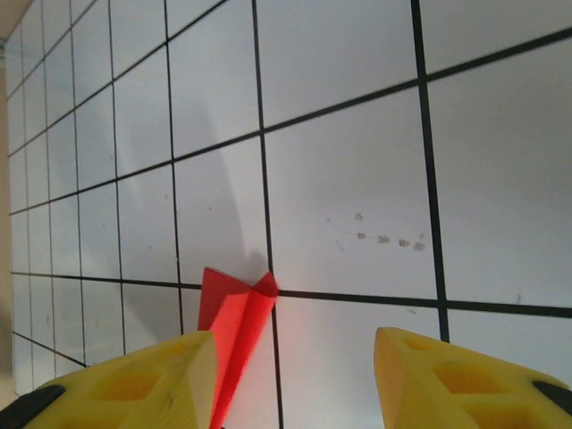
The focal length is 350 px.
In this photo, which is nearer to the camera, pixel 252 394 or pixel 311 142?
pixel 311 142

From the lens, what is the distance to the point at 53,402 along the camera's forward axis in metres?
0.060

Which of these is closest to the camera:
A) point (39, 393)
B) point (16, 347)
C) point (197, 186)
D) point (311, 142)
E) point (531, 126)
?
point (39, 393)

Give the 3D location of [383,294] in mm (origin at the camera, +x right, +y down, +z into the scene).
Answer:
(48, 37, 171)

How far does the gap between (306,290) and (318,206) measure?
0.048 m

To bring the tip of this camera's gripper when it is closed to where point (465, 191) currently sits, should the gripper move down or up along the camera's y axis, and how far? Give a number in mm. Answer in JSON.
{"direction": "up", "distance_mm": 46}

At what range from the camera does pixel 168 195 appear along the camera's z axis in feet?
0.947

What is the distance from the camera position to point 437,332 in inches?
6.10

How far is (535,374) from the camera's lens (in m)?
0.065

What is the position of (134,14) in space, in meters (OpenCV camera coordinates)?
(-0.140, -0.189, 0.324)

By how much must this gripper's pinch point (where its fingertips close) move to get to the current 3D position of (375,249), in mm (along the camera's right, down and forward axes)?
(42, -19, 80)

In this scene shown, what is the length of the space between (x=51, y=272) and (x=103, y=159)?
0.696ft

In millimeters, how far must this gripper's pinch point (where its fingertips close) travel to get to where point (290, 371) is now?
128

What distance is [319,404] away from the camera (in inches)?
7.69

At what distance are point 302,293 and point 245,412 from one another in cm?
9.9

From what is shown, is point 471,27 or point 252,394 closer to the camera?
point 471,27

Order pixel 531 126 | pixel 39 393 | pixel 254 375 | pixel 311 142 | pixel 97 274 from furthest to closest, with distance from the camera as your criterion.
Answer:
pixel 97 274, pixel 254 375, pixel 311 142, pixel 531 126, pixel 39 393

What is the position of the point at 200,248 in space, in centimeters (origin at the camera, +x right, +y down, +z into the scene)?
(-6.3, 2.2, 26.2)

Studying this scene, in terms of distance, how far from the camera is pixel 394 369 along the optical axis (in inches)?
2.98

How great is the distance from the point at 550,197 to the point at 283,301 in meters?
0.141

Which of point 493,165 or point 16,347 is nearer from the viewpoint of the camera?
point 493,165

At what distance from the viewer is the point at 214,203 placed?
25.2cm

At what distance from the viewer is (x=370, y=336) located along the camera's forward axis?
175 millimetres

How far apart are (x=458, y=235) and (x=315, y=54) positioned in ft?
0.401

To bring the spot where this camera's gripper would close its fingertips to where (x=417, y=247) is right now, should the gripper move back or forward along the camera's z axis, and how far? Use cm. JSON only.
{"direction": "forward", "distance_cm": 6.7}

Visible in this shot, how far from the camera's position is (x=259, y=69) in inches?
8.77
